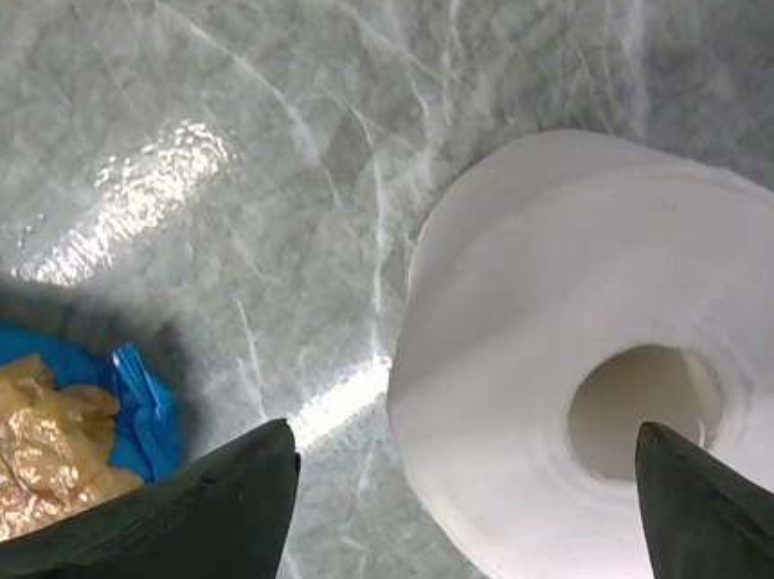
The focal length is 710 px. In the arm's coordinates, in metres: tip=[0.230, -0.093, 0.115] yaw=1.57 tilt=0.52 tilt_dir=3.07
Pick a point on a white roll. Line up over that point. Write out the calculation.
White roll: at (609, 285)
Spot straight below the gripper: (463, 426)
Error right in the picture ≈ 0.031 m
Error up in the picture ≈ 0.031 m
Picture right, in the arm's axes = (cos(yaw), sin(yaw)) = (cos(1.57), sin(1.57)) = (0.001, 1.000)
Picture up, in the arm's axes = (-sin(yaw), cos(yaw)) = (-1.000, 0.001)
Move = error right × picture right + error up × picture up = 0.031 × (0.001, 1.000) + 0.031 × (-1.000, 0.001) = (-0.031, 0.031) m
Goal = tip + move = (0.230, -0.093) + (-0.031, 0.031) = (0.199, -0.062) m
Distance to move = √((-0.031)² + 0.031²) = 0.044 m
Lined up before the move (within 0.02 m)? 0.044 ≥ 0.02, so no
